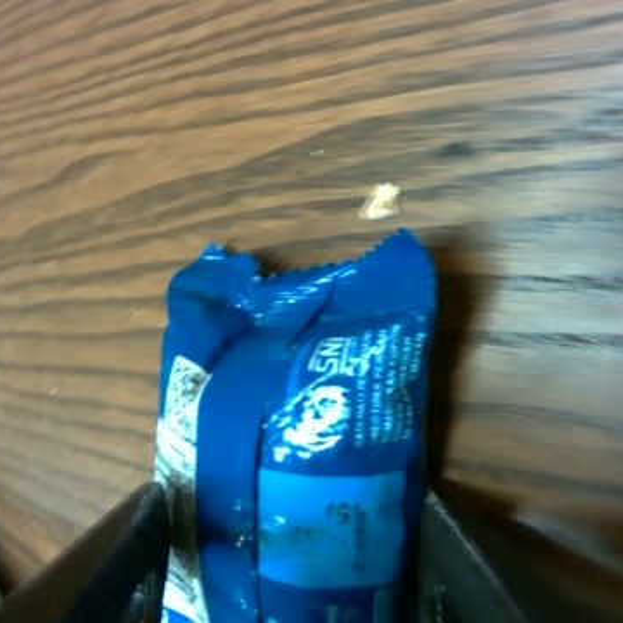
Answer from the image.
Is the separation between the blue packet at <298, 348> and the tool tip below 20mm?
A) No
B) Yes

A

